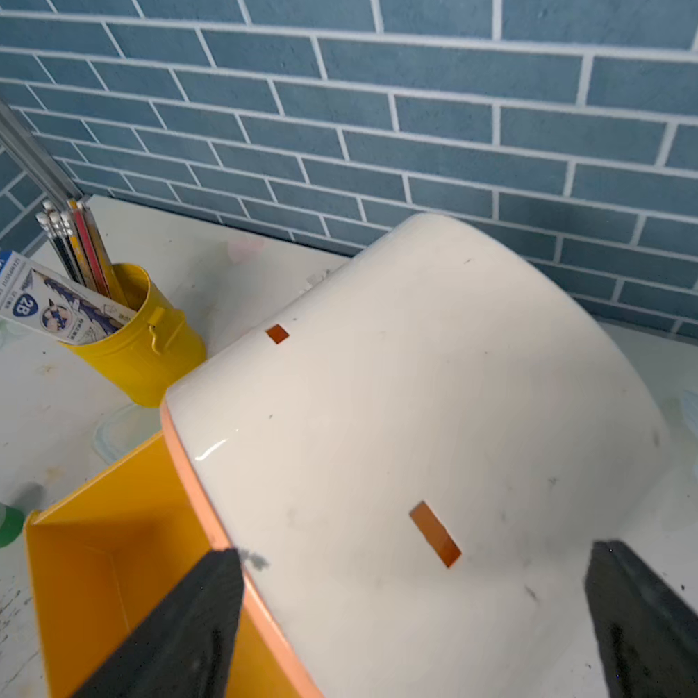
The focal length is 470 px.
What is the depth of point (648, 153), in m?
0.351
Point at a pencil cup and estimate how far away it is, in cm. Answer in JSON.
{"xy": [152, 352], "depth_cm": 45.2}
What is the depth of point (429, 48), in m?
0.354
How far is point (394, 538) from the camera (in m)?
0.169
